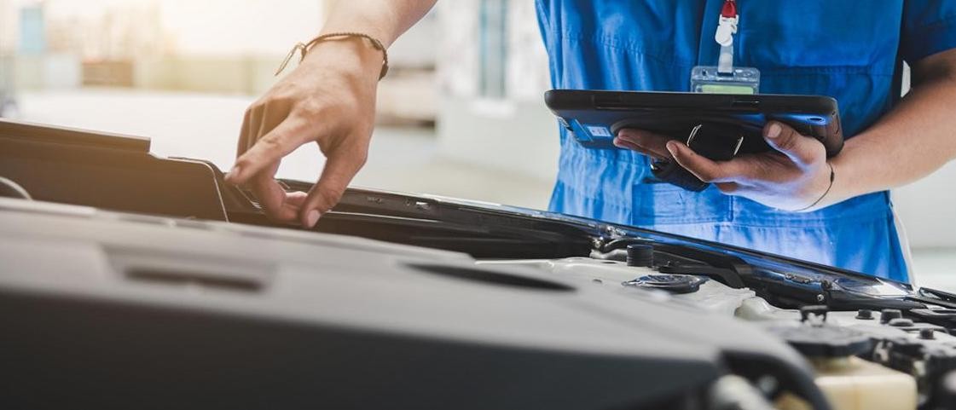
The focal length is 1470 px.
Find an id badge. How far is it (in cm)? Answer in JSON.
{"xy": [725, 80], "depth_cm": 148.6}
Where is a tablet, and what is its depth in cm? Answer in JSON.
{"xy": [690, 116], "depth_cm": 121.3}
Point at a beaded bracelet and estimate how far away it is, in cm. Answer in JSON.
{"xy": [333, 36], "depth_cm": 123.8}
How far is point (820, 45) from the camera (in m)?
1.51
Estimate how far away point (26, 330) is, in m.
0.72
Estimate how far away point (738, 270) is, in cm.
115.8
